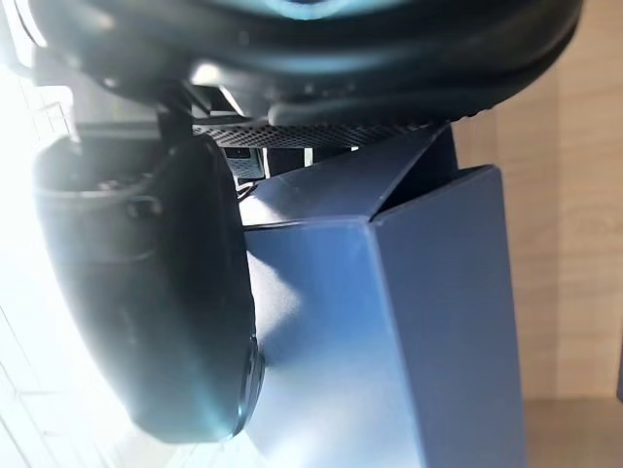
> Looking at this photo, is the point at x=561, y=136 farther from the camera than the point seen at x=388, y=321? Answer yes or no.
yes
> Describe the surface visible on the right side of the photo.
It is a light brown surface with a wood-like grain.
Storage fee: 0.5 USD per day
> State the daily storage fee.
0.5 USD
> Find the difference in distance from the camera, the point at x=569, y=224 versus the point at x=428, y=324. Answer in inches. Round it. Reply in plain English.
I'd say 15in.
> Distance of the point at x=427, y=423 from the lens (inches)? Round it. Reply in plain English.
Around 3in.
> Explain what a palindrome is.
A palindrome is a word or phrase that reads the same forwards and backwards.
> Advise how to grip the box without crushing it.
Close the gripper gently on its flat sides and stop as soon as it holds.
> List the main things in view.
Black gripper parts, a bluish-grey box, a wood-grain surface
